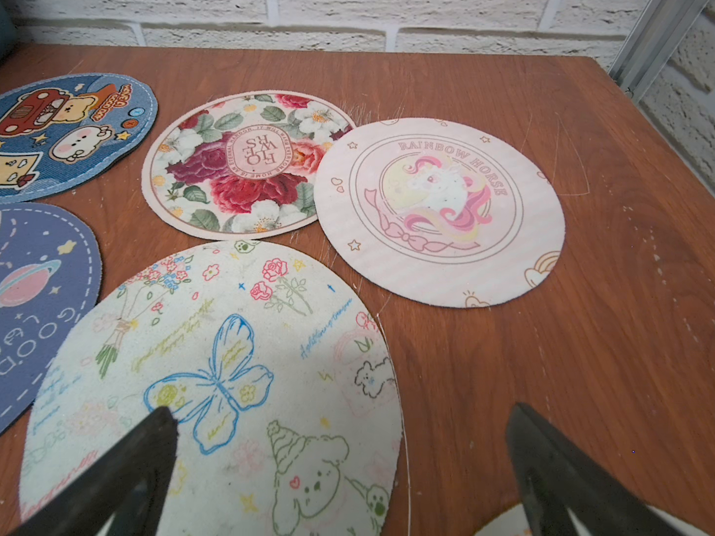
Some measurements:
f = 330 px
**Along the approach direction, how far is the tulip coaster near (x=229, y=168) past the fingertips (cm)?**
19.1 cm

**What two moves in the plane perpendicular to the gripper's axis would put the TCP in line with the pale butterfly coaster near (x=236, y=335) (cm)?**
6.0 cm to the left and 3.8 cm down

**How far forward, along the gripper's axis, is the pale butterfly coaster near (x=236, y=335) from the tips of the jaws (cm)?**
7.5 cm

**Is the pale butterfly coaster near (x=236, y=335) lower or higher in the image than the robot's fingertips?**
higher

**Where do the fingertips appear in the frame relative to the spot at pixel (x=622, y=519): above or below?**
above

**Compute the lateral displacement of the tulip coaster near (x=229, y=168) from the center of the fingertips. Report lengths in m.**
0.092 m to the left

